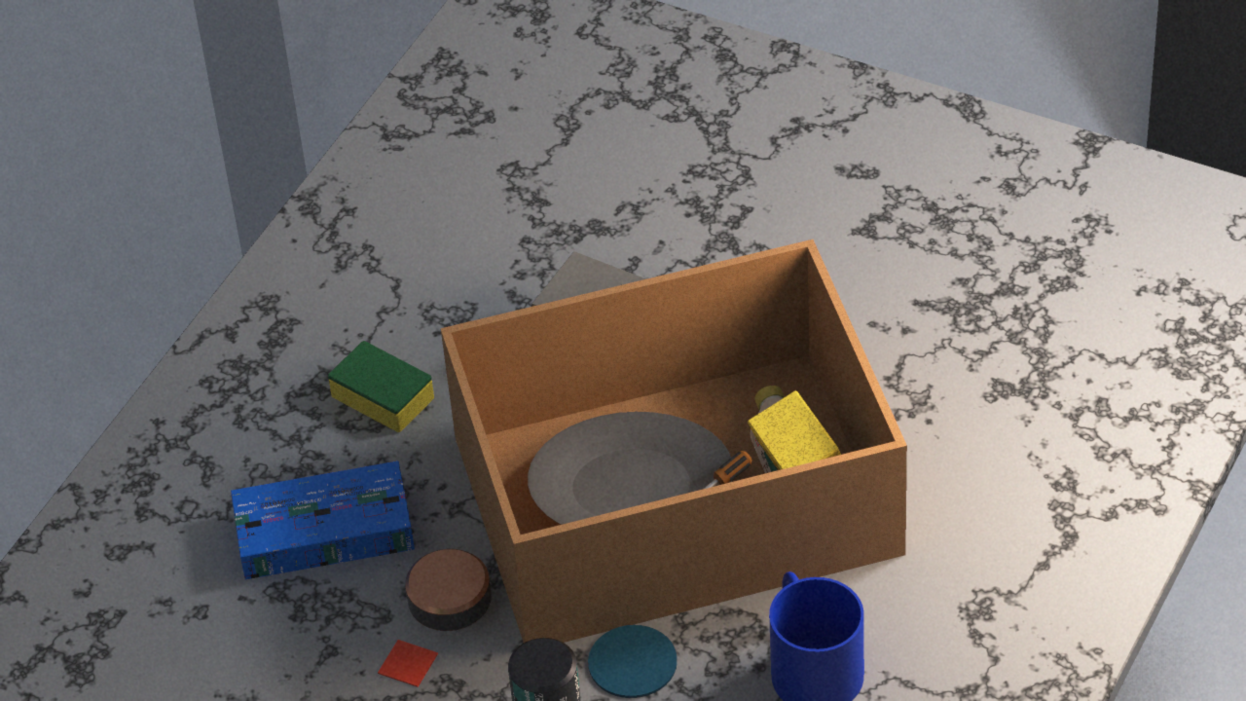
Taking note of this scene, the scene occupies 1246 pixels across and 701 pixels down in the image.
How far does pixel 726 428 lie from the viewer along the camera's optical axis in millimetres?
3615

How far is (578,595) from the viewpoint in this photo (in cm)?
339.0

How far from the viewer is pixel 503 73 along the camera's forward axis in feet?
13.167

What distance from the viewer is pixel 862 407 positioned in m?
3.480

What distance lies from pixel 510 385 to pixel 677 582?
307mm

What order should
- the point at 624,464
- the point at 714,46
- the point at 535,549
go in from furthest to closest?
the point at 714,46 > the point at 624,464 > the point at 535,549

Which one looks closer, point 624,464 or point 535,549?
point 535,549

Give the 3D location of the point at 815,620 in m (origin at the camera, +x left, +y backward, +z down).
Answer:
(-0.191, -3.397, 0.268)

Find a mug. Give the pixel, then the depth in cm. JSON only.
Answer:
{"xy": [817, 641], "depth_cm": 341.6}

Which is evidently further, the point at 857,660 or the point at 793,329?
the point at 793,329

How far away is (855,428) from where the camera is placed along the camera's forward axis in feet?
11.618

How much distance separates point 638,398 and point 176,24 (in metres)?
1.927

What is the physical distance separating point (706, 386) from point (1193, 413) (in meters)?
0.515

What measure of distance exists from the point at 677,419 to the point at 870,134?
1.652 ft

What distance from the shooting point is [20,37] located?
535.1cm

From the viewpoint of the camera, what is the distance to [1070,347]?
3.672 m

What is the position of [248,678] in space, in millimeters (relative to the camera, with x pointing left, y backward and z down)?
(374, -3428, 328)

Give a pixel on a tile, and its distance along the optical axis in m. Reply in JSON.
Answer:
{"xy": [408, 663], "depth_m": 3.427}

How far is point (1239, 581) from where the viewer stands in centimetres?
449.4
